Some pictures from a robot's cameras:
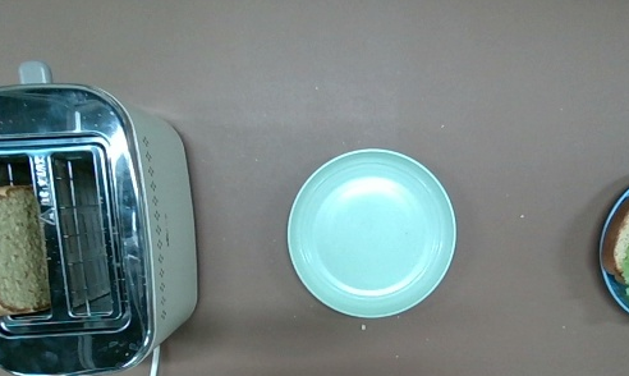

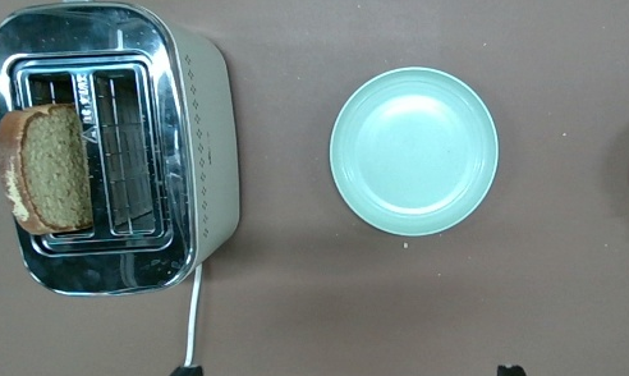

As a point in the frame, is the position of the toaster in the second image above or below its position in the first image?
above

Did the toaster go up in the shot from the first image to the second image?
yes

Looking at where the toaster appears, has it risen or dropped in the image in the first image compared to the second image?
dropped

